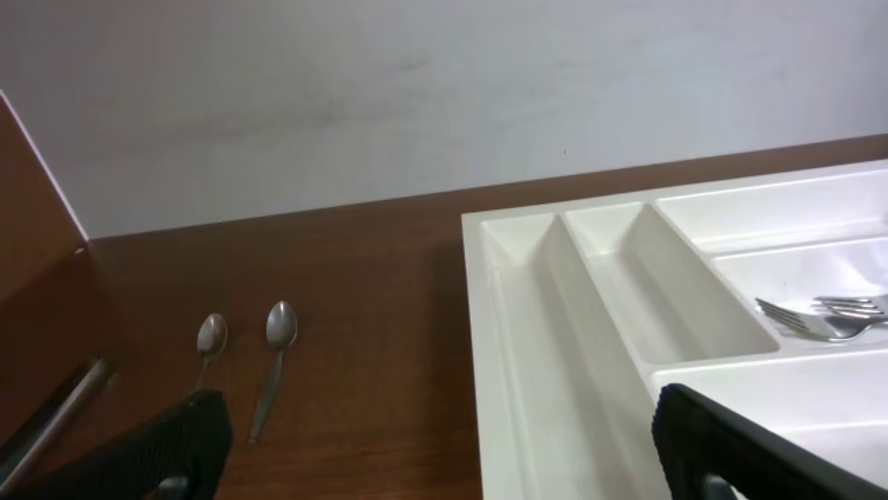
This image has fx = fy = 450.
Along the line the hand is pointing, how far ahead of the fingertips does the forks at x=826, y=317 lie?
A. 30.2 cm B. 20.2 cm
B. 20.2 cm
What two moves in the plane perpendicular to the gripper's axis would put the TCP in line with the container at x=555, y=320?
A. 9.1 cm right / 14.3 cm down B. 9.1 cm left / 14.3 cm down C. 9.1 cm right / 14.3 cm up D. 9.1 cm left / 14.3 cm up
A. 9.1 cm right / 14.3 cm down
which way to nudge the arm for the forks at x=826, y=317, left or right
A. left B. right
B. right
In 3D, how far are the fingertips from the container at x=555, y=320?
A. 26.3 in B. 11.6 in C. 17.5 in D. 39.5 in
B. 11.6 in
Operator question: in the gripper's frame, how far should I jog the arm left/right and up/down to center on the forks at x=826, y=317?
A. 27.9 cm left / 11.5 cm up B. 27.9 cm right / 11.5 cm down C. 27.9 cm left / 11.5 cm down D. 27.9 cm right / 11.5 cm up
B. 27.9 cm right / 11.5 cm down
